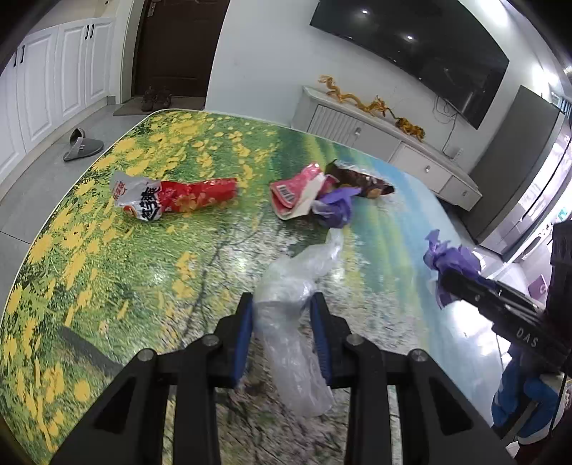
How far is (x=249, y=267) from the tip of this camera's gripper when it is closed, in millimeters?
43

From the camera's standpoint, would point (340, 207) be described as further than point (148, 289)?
Yes

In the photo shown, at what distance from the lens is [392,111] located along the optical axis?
4.012 feet

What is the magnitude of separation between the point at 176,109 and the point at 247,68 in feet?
3.579

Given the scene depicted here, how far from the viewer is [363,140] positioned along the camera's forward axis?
114.0 centimetres

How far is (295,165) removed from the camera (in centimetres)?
27.7

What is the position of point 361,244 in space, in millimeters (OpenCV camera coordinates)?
(81, 3, 216)

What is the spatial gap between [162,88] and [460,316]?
2.064 meters

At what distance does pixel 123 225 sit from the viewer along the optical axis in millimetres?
150

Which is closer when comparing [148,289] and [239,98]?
[148,289]

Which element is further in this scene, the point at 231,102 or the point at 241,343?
the point at 231,102

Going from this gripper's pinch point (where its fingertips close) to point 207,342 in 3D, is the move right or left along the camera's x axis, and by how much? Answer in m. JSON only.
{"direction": "left", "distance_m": 0.028}

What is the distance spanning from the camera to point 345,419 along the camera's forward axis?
0.105 m

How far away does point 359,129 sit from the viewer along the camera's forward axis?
3.561ft

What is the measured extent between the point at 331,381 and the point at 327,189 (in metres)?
0.176

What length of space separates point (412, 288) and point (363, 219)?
0.098 meters

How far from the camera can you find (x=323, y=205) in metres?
0.188

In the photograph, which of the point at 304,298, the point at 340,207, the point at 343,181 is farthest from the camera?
the point at 343,181

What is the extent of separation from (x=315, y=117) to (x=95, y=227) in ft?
3.804

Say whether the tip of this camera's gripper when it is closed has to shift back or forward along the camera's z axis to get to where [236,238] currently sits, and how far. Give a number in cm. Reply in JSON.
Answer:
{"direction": "forward", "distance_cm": 4.5}

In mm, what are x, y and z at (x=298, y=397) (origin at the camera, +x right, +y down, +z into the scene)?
(7, 73, 84)

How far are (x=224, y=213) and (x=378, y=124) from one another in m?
1.240

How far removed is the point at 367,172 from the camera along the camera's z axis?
25.3 cm

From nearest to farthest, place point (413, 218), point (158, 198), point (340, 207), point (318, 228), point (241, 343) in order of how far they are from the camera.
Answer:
point (241, 343) → point (158, 198) → point (340, 207) → point (318, 228) → point (413, 218)

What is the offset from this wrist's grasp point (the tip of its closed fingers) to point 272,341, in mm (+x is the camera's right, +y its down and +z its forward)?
(-5, 14, -31)

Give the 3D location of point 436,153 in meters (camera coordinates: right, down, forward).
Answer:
(1.150, -0.654, 1.257)

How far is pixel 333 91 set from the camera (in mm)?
1064
